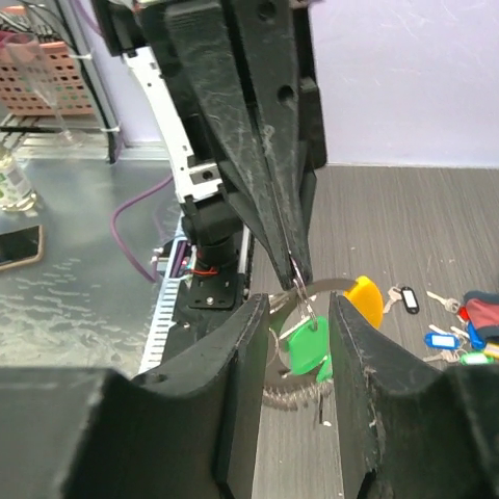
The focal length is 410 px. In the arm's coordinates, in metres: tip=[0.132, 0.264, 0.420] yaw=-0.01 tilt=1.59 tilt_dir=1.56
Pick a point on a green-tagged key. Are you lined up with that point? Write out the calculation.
Green-tagged key: pixel (308, 342)
Going straight down, the gripper lands at: (294, 348)
Gap right in the image ≈ 0.007 m
Gap up in the image ≈ 0.004 m
Image right, in the arm's axes = (cos(yaw), sin(yaw)) = (cos(-0.01), sin(-0.01)) = (1.000, -0.010)
Image up, in the arm's axes = (-sin(yaw), cos(yaw)) = (0.010, 1.000)
Move = gap right * image right + gap up * image up = 0.007 * (1.000, -0.010) + 0.004 * (0.010, 1.000) = (0.007, 0.004) m
New position = tip + move = (0.132, 0.264) + (0.007, 0.004) = (0.139, 0.268) m
Length of the move = sqrt(0.007^2 + 0.004^2) = 0.008 m
Lined up (within 0.02 m)? 0.008 < 0.02, so yes
